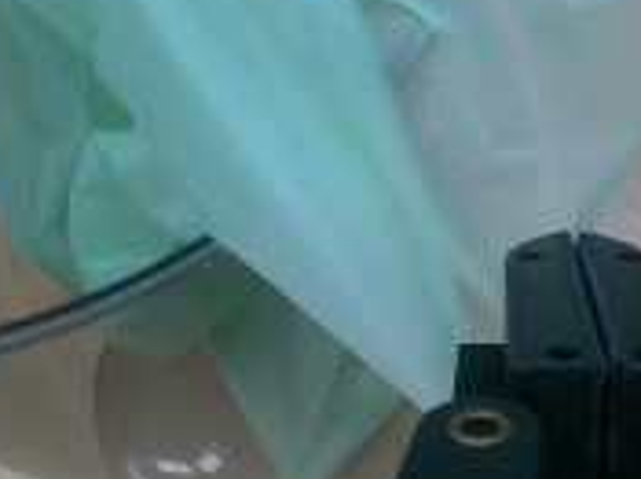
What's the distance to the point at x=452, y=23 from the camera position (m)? ~0.159m
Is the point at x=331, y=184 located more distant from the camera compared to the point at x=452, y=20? no
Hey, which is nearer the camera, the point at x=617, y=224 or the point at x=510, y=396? the point at x=510, y=396
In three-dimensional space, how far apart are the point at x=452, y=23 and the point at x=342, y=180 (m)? ~0.049m
